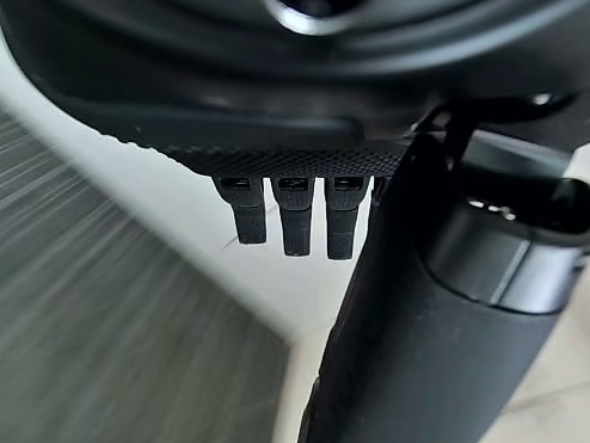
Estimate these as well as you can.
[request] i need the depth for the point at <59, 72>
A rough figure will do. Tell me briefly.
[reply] The point at <59, 72> has a depth from the camera of 58 mm.
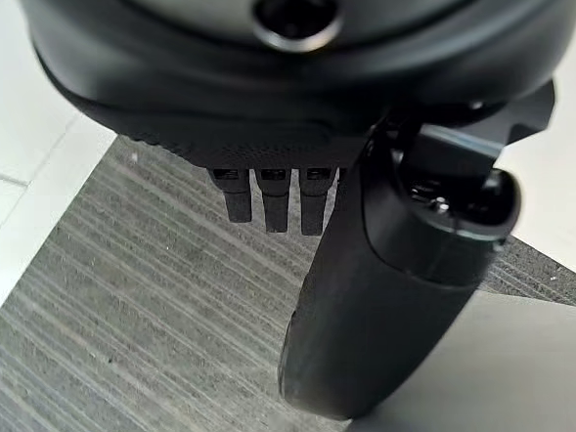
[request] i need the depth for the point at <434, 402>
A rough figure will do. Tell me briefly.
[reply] The point at <434, 402> has a depth from the camera of 103 mm.
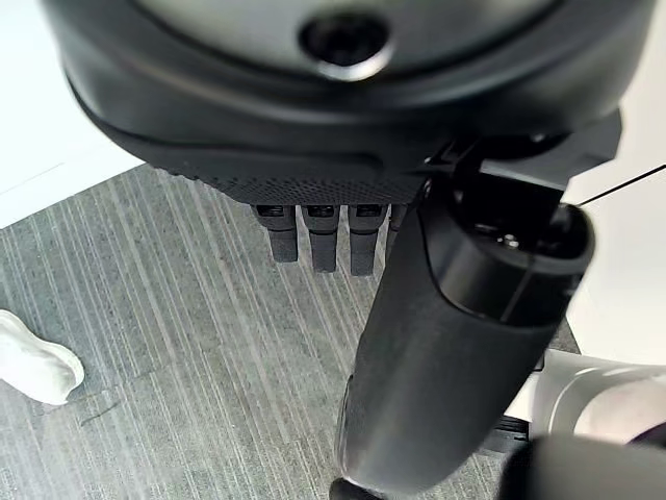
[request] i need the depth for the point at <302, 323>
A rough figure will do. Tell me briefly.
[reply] The point at <302, 323> has a depth from the camera of 619 mm.
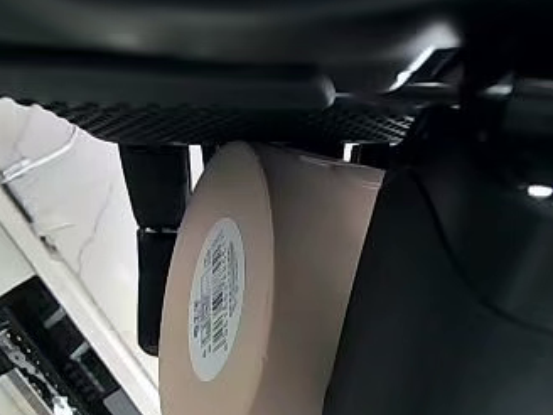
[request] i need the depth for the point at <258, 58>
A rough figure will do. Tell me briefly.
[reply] The point at <258, 58> has a depth from the camera of 55 mm.
